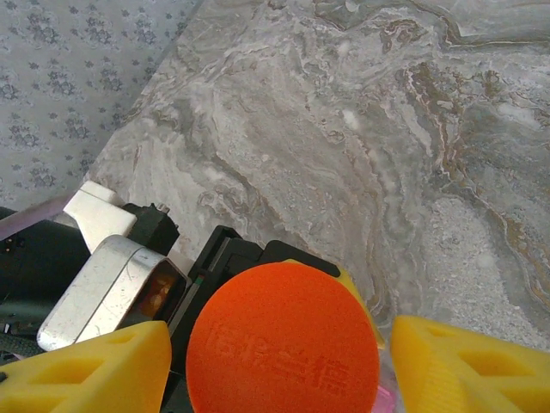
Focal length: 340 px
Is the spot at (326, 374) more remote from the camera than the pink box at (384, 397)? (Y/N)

N

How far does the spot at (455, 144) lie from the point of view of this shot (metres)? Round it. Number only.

0.32

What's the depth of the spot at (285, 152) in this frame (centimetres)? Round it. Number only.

41

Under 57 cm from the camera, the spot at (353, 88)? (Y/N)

Y

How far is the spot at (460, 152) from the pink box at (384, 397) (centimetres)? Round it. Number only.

22

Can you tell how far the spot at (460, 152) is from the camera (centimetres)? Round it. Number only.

31

